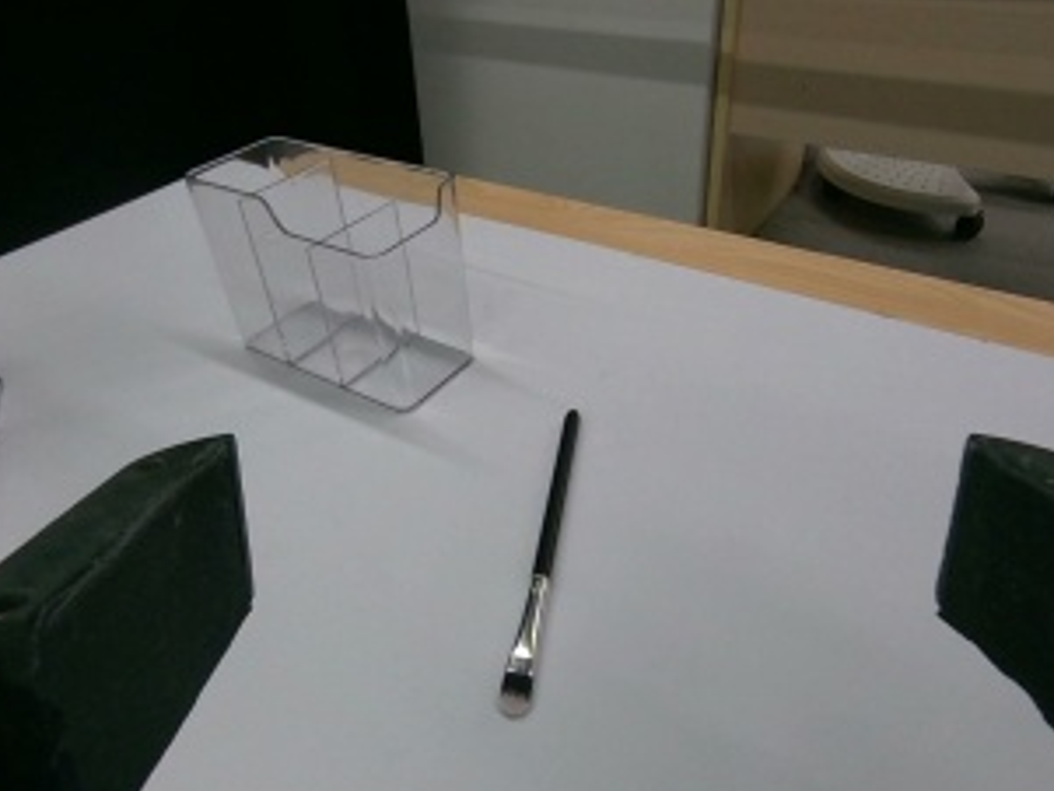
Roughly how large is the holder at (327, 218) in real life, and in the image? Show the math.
Actual span ≈ 12.5 cm
Edges: (316, 146), (344, 386)
Apparent span = √((344 - 316)² + (386 - 146)²) = 242 px
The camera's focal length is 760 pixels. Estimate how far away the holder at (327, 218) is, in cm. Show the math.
Depth = focal length · actual span / apparent span = 760 · 12.5 / 242 = 39.3 cm
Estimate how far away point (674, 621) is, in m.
0.27
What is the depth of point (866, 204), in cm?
191.7
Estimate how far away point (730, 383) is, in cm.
37.7
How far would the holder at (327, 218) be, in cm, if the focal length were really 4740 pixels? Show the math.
Depth = focal length · actual span / apparent span = 4740 · 12.5 / 242 = 244.8 cm
